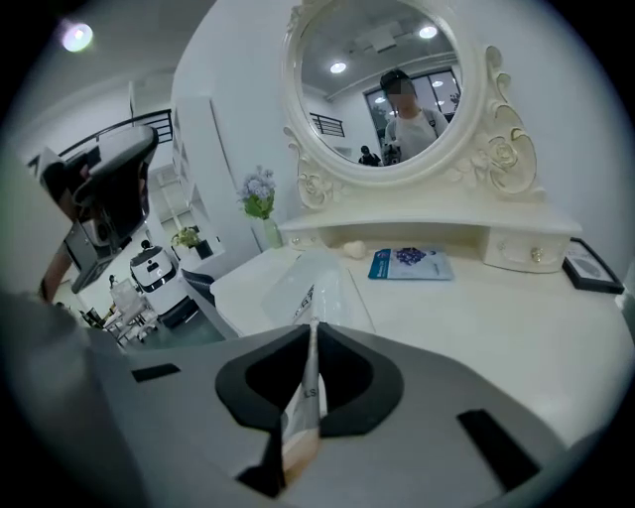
which is nearer, pixel (389, 304) or pixel (383, 254)
Answer in a sentence.
Answer:
For pixel (389, 304) versus pixel (383, 254), closer to the camera is pixel (389, 304).
Please tell me whether pixel (411, 184) or pixel (198, 176) is farther from the camera. Answer in a sentence.
Answer:
When pixel (411, 184) and pixel (198, 176) are compared by camera distance, the farther is pixel (198, 176).
Given 30cm, is pixel (229, 155) nearer the camera than that?
Answer:
no
Are the camera and pixel (184, 312) separated by more than 270cm?
Answer:
no
Can you estimate how far pixel (198, 176) is from pixel (383, 254)? Answer in a sentence.
Answer:
Measured in 3D, the distance from pixel (383, 254) to pixel (198, 176) is 111.5cm.
